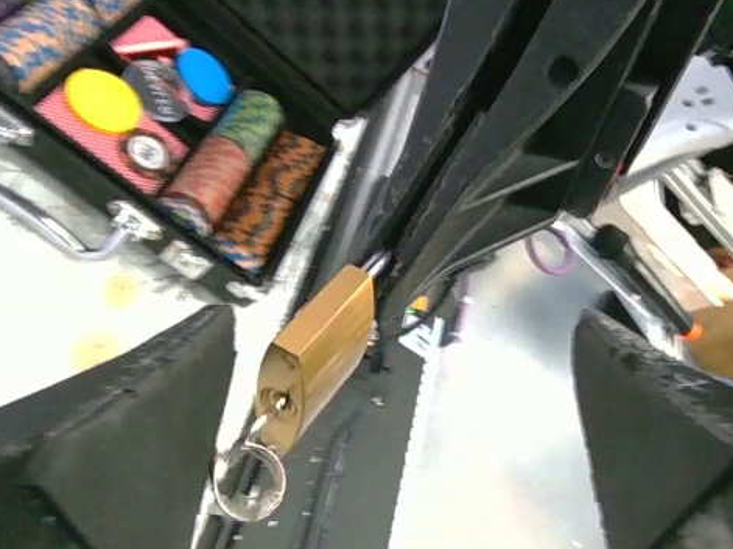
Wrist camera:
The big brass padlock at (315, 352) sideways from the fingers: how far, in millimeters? For the big brass padlock at (315, 352): 17 millimeters to the left.
